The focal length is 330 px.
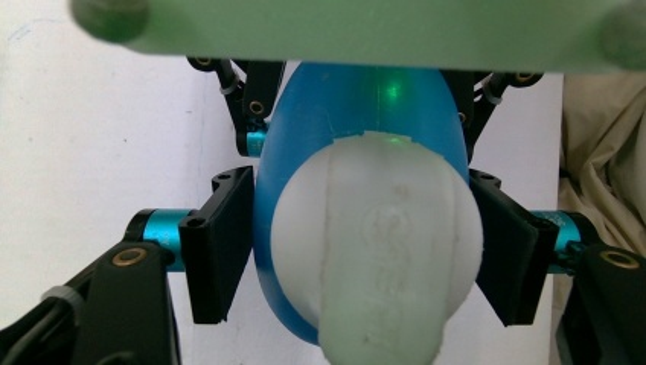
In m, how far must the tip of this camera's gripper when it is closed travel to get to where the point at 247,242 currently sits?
0.037

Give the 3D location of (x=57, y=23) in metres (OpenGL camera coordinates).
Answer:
(-0.231, 0.138, -0.285)

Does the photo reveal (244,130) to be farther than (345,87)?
Yes

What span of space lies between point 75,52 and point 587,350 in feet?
1.227

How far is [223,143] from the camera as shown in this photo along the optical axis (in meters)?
0.280

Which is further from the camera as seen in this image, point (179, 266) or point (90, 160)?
point (90, 160)

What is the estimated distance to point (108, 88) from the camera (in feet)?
0.928

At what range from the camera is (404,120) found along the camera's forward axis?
0.252ft

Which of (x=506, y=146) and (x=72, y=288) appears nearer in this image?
(x=72, y=288)

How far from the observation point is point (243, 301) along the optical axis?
0.279m

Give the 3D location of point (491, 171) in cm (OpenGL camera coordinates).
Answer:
(13.9, 1.0, -27.3)

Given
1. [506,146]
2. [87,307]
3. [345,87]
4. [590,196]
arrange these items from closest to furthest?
1. [87,307]
2. [345,87]
3. [506,146]
4. [590,196]

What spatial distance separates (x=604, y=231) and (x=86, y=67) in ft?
1.798

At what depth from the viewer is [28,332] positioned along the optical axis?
0.055 metres

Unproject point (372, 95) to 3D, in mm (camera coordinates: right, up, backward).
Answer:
(11, 20, -77)

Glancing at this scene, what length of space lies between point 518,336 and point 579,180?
0.242 meters

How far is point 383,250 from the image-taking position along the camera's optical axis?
54 mm

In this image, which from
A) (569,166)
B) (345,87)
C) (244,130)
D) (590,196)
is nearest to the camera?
(345,87)

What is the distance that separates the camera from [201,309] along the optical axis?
8.0 cm

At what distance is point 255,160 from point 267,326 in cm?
14.0

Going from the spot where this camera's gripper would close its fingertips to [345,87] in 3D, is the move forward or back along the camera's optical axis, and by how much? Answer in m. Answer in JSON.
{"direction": "back", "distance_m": 0.035}

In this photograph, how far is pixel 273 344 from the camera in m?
0.278

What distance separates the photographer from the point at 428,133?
3.11 inches

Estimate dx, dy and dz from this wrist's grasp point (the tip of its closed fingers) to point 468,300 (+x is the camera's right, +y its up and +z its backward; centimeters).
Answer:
(11.1, -9.1, -16.0)

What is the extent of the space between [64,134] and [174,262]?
11.16 inches

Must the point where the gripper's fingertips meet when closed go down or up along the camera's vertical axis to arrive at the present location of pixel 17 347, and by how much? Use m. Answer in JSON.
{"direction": "down", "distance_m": 0.019}

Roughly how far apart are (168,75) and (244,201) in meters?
0.235
